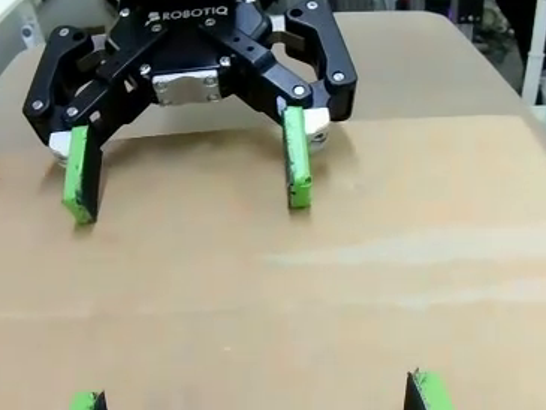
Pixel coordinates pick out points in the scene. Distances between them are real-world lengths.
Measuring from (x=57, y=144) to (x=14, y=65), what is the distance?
51.9cm

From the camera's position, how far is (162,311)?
0.19 metres

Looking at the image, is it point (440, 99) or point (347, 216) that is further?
point (440, 99)

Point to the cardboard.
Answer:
[228,316]

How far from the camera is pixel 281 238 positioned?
0.704 feet

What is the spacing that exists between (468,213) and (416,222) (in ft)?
0.08

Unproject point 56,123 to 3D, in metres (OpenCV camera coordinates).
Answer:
(-0.098, -0.038, 0.234)

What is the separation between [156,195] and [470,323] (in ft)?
0.47

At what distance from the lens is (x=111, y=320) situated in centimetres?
18.4

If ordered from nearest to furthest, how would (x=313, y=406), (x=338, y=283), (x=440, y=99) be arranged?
(x=313, y=406) < (x=338, y=283) < (x=440, y=99)

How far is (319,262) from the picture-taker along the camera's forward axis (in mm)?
203

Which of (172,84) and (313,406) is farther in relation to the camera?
(172,84)

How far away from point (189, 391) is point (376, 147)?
154 millimetres

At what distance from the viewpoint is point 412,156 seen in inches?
10.06

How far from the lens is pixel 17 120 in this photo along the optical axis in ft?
1.72

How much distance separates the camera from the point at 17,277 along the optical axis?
0.661ft

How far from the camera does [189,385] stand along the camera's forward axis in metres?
0.16

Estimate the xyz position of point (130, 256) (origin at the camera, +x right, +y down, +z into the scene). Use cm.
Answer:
(-5.6, 2.0, 20.9)
